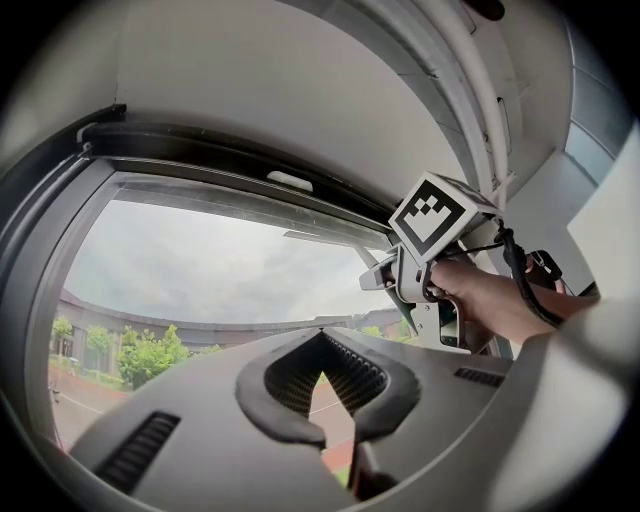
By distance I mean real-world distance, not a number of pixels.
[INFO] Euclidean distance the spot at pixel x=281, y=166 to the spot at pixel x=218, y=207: 14 centimeters.
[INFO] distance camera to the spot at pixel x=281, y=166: 23 centimeters.
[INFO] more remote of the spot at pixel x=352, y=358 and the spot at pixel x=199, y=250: The spot at pixel x=199, y=250.
